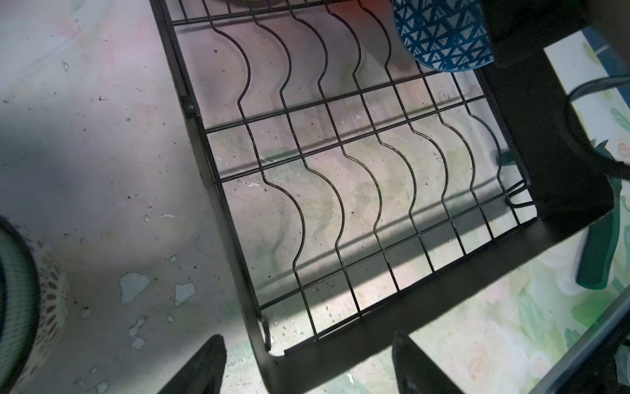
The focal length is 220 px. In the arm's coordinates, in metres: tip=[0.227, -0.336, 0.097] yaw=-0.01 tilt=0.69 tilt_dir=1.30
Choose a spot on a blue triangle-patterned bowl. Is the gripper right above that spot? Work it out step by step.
Blue triangle-patterned bowl: pixel (440, 28)
Where the gripper would land: (281, 305)
Error right in the image: about 0.128 m
Error up in the image: about 0.218 m
Image right, in the arm's axes = (cos(yaw), sin(yaw)) = (cos(-0.01), sin(-0.01)) = (1.000, -0.010)
Image up, in the arm's axes = (-sin(yaw), cos(yaw)) = (0.010, 1.000)
Move = error right * image right + error up * image up = 0.128 * (1.000, -0.010) + 0.218 * (0.010, 1.000) = (0.130, 0.217) m
Target = tip + move = (0.227, -0.336) + (0.130, 0.217) = (0.357, -0.119) m
Distance to move = sqrt(0.130^2 + 0.217^2) = 0.253 m
Lined up (within 0.02 m)? 0.253 >= 0.02, so no
